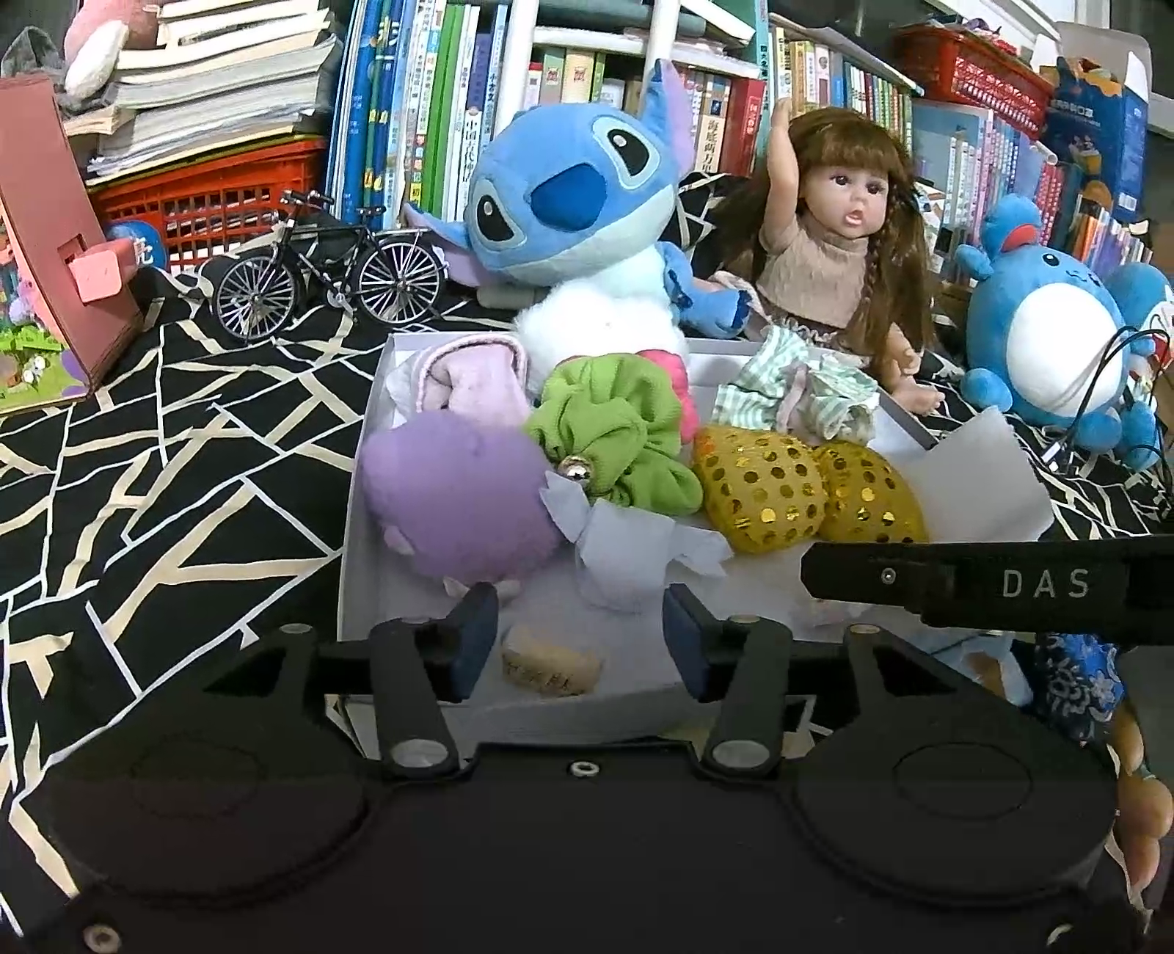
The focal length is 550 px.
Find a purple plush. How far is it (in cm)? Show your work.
Pixel: (450, 485)
Edge pixels: (372, 514), (545, 482)
Size in pixels = sqrt((545 - 372)^2 + (514 - 482)^2) = 176 px
True size: about 6.3 cm
Depth = focal length * true size / size in pixels = 550 * 6.3 / 176 = 19.7 cm
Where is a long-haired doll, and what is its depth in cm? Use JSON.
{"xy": [829, 227], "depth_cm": 36.6}
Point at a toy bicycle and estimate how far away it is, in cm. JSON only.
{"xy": [385, 276], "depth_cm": 37.5}
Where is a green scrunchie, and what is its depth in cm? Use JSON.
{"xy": [609, 412], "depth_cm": 21.8}
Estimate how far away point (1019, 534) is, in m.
0.191
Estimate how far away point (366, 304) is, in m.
0.377
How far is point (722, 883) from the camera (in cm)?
3.8
